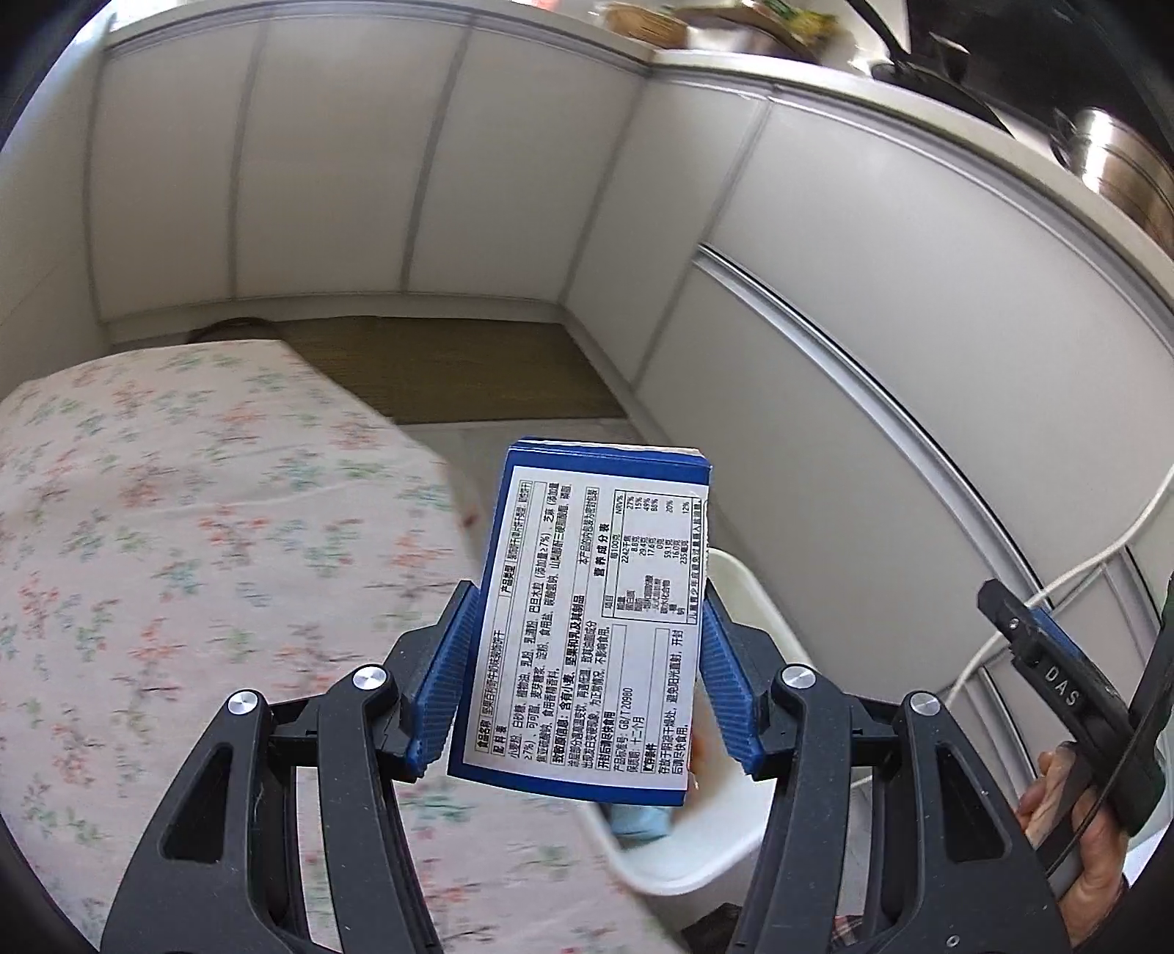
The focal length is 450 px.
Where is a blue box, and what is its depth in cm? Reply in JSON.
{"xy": [587, 624], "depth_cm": 10.2}
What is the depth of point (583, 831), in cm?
19.3
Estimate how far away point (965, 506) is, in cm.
36.2
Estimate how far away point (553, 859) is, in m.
0.177
